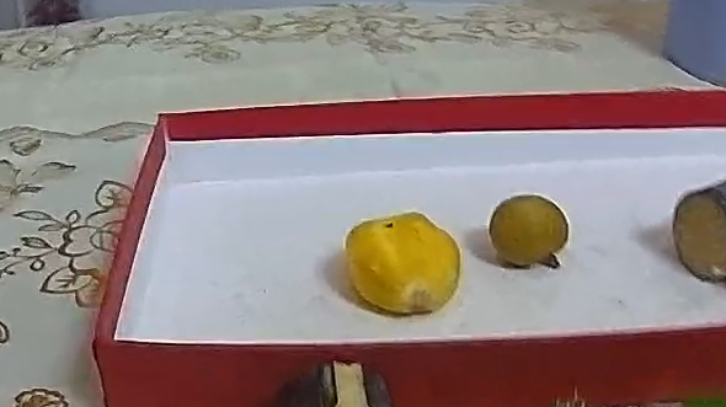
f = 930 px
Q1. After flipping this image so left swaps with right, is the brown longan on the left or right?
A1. Left

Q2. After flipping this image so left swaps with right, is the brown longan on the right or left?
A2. Left

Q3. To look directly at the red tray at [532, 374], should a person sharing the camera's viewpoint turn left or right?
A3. Right

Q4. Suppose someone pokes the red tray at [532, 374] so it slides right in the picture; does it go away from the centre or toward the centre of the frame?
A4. Away from the centre

